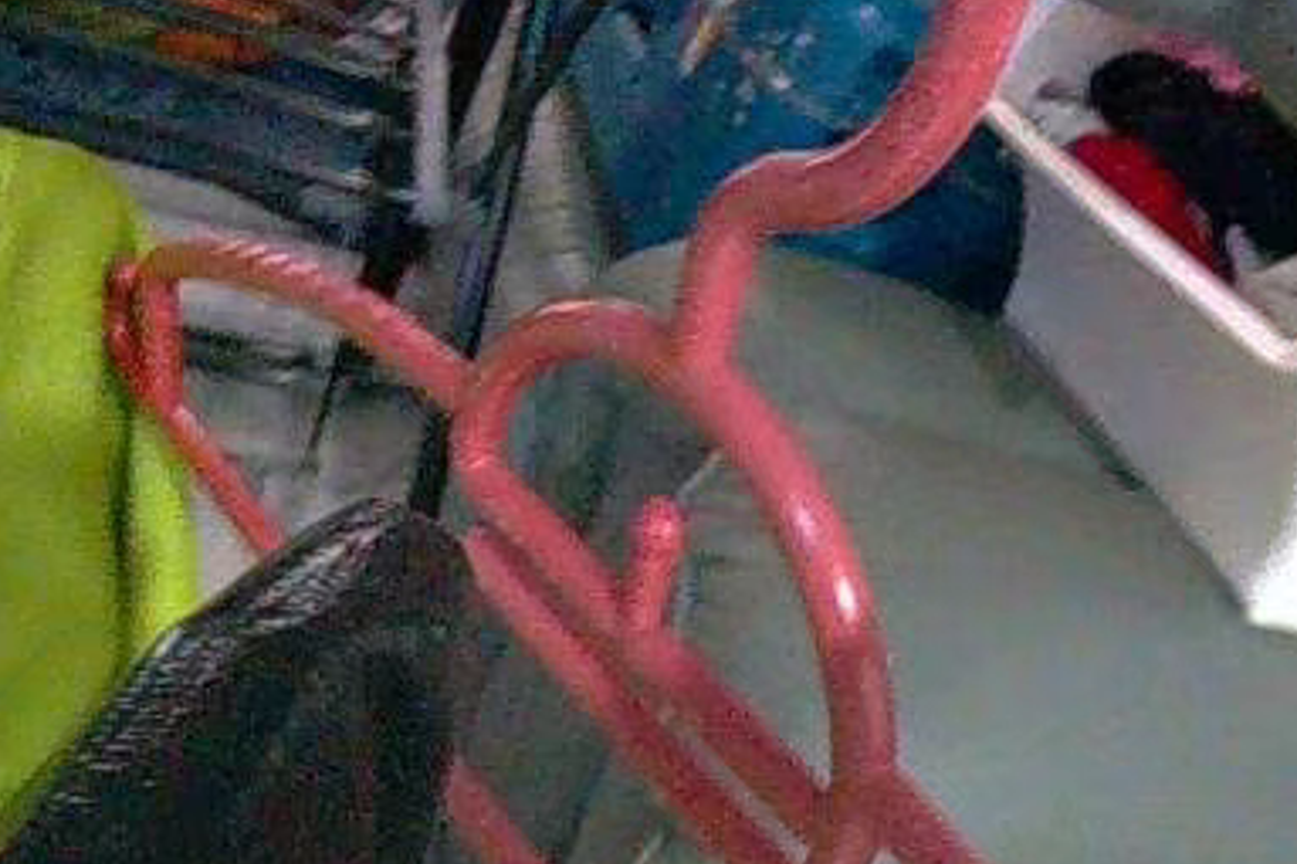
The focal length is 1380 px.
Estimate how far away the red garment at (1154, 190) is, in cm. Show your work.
Actual size ≈ 7.7 cm
Edges: (1090, 136), (1215, 241)
Size in pixels = √((1215 - 1090)² + (241 - 136)²) = 163 px
Depth = focal length · actual size / size in pixels = 1380 · 7.7 / 163 = 65.2 cm
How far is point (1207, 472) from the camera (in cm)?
54.9
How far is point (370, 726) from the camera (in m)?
0.08
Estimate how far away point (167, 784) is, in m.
0.07
